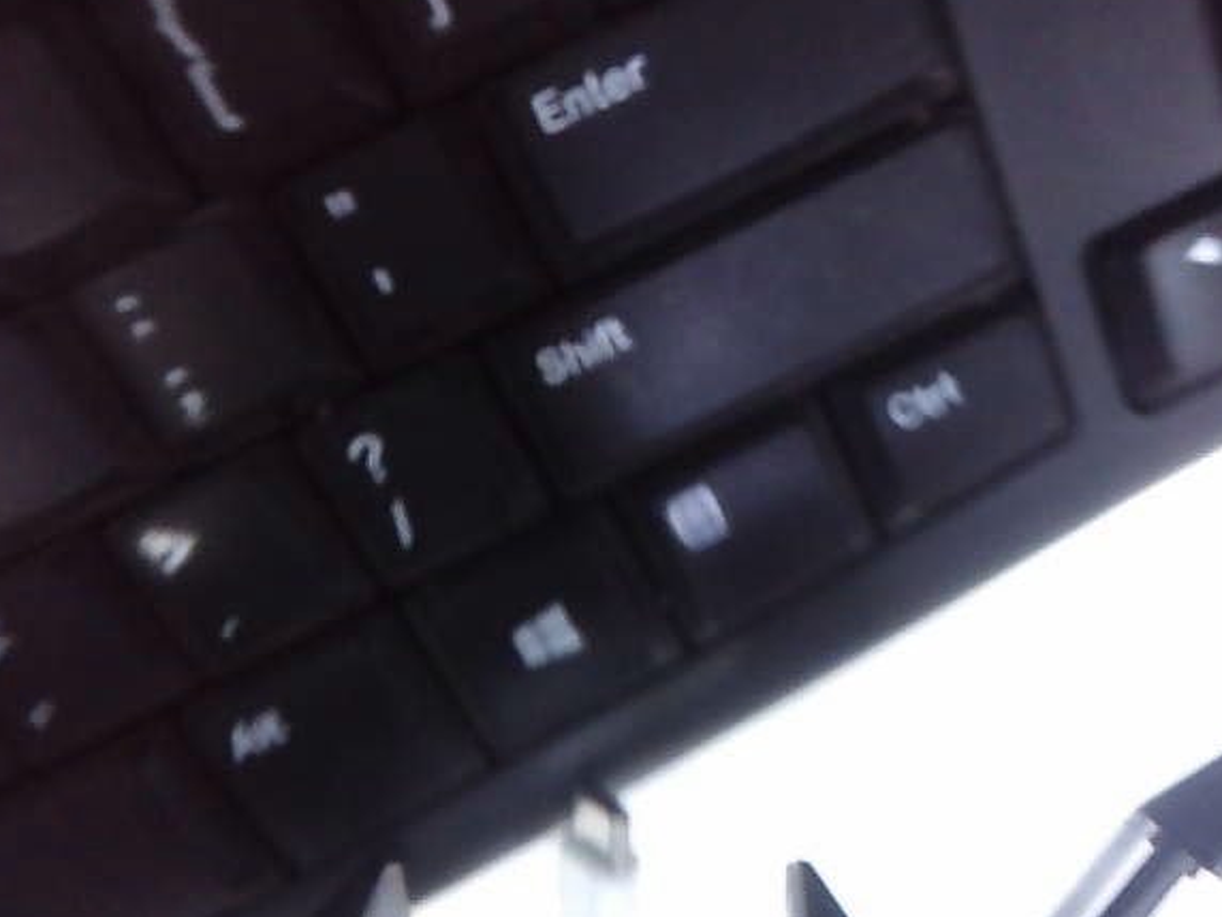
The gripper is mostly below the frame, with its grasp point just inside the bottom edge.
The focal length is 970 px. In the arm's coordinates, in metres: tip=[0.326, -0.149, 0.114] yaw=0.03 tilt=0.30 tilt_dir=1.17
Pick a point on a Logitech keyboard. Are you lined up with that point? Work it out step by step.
Logitech keyboard: at (511, 364)
Spot straight below the gripper: (586, 805)
Offset right in the image ≈ -0.008 m
Offset up in the image ≈ 0.048 m
Image right, in the arm's axes = (cos(yaw), sin(yaw)) = (cos(0.03), sin(0.03)) = (1.000, 0.030)
Image up, in the arm's axes = (-sin(yaw), cos(yaw)) = (-0.030, 1.000)
Move = offset right × image right + offset up × image up = -0.008 × (1.000, 0.030) + 0.048 × (-0.030, 1.000) = (-0.009, 0.048) m
Goal = tip + move = (0.326, -0.149) + (-0.009, 0.048) = (0.317, -0.101) m
Distance to move = √((-0.009)² + 0.048²) = 0.049 m
Lined up (within 0.02 m)? 0.049 ≥ 0.02, so no
